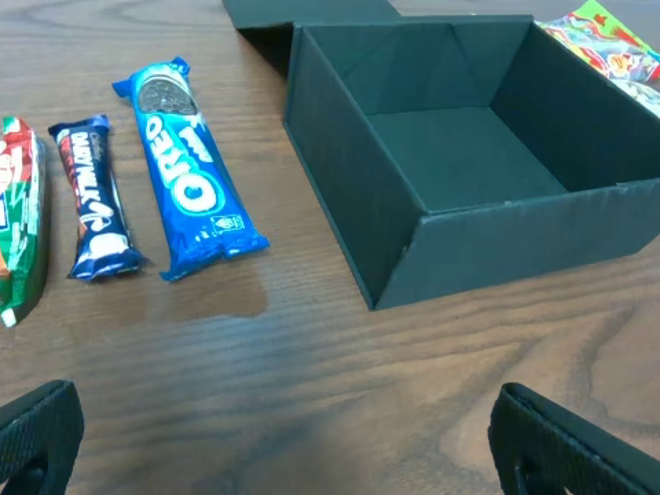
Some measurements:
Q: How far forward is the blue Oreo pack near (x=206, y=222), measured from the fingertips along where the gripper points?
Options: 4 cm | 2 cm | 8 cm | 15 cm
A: 15 cm
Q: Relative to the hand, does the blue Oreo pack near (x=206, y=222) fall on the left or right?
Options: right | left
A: left
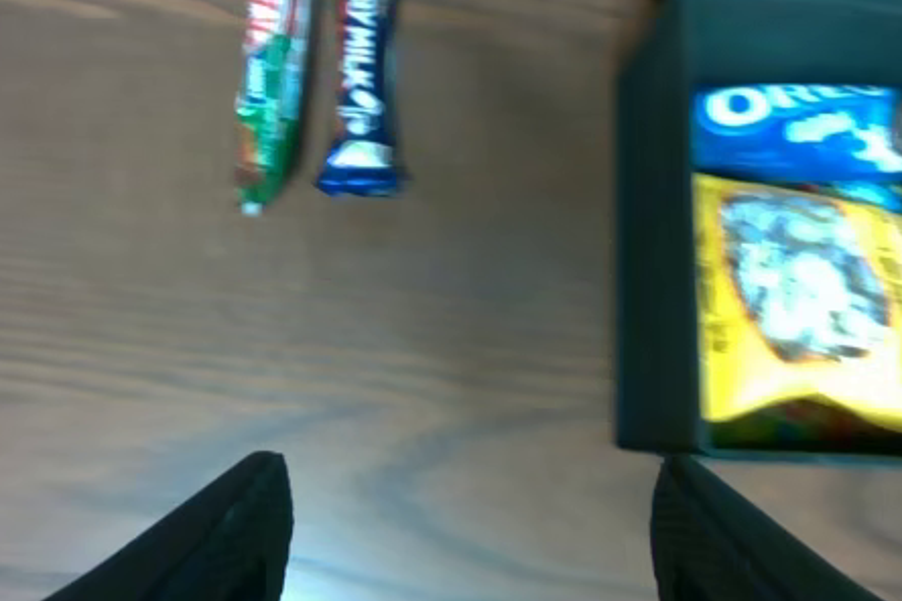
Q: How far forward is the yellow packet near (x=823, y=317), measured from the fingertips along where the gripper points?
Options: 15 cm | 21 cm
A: 15 cm
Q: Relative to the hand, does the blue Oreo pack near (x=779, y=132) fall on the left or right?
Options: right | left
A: right
